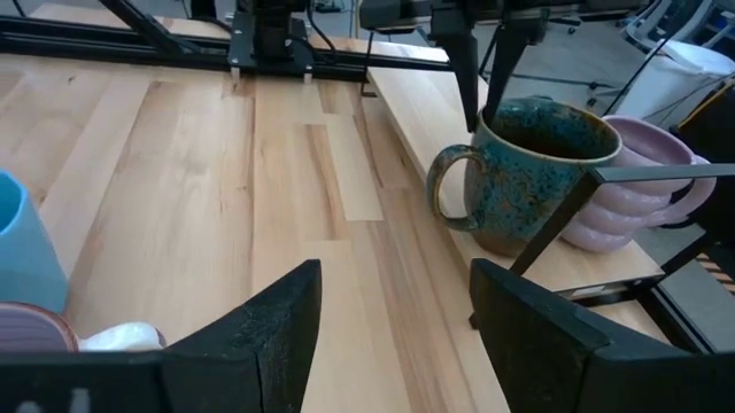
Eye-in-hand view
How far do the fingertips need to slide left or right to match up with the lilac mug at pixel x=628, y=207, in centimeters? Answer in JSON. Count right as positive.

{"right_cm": 21.1}

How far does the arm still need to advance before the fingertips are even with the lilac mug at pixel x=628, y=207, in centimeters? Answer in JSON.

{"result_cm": 19.6}

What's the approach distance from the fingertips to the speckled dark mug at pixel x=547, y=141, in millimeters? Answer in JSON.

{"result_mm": 220}

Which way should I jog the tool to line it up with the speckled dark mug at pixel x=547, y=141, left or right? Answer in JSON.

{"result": "right"}

